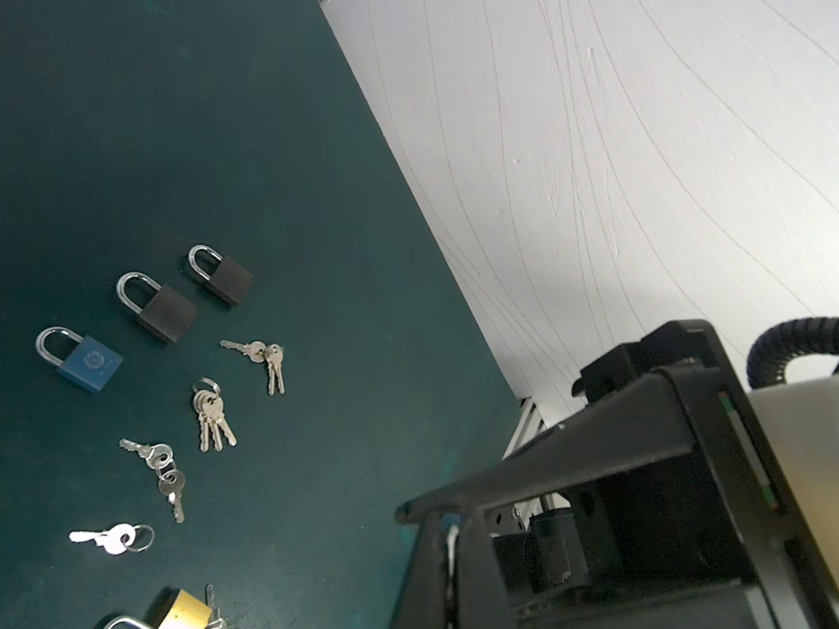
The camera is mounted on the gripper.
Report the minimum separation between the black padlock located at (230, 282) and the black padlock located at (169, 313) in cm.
2.6 cm
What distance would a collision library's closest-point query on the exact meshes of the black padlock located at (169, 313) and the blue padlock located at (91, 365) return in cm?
2.8 cm
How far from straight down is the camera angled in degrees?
57°
